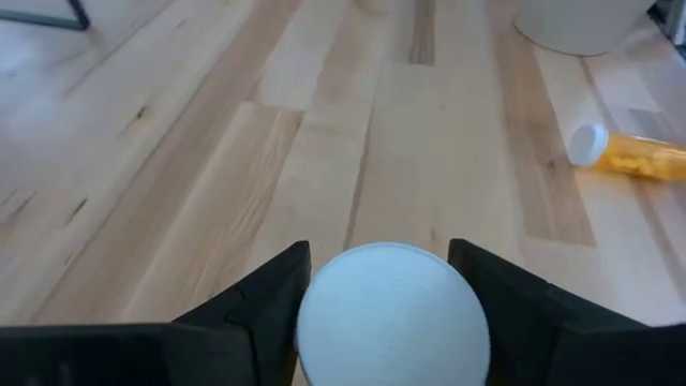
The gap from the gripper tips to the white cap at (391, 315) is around 3 centimetres.
